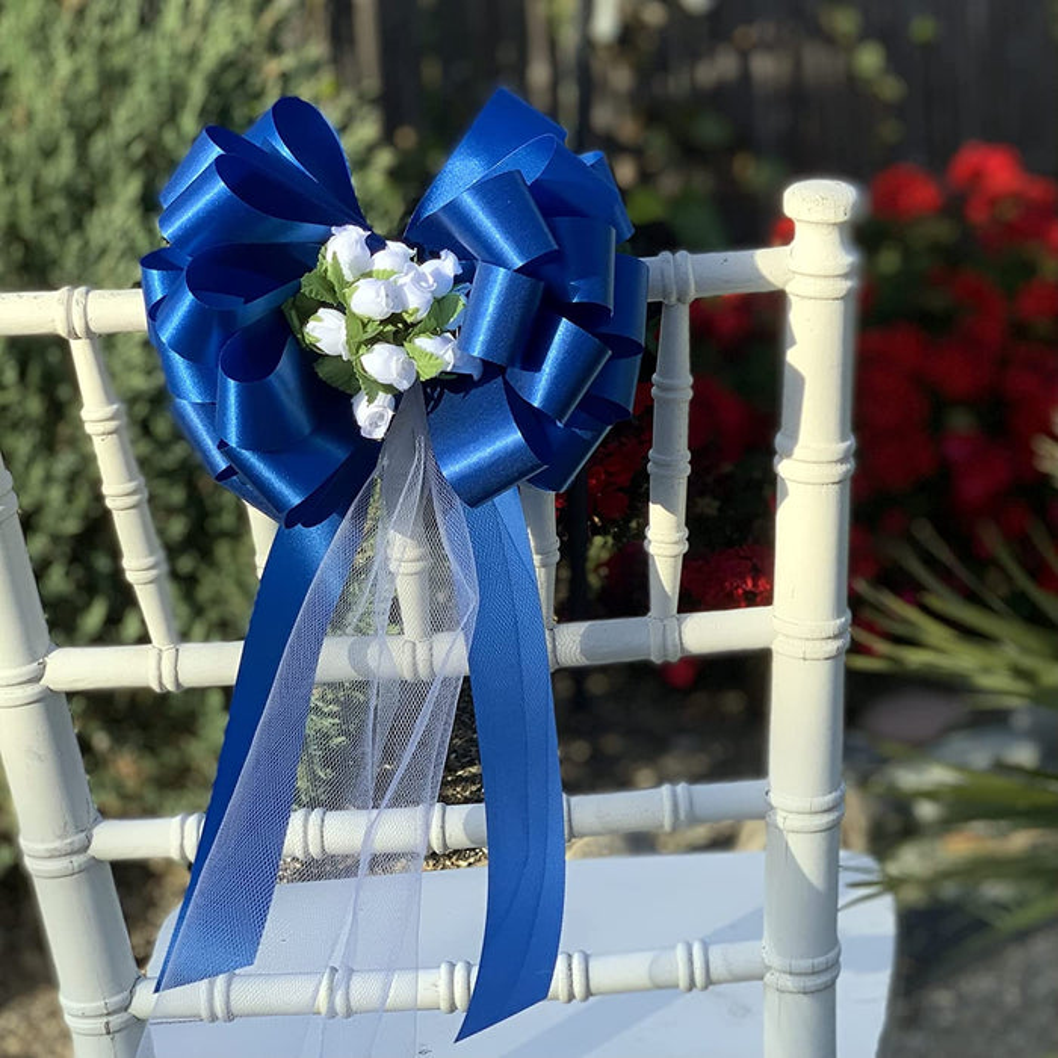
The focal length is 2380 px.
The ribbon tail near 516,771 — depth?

106.9 cm

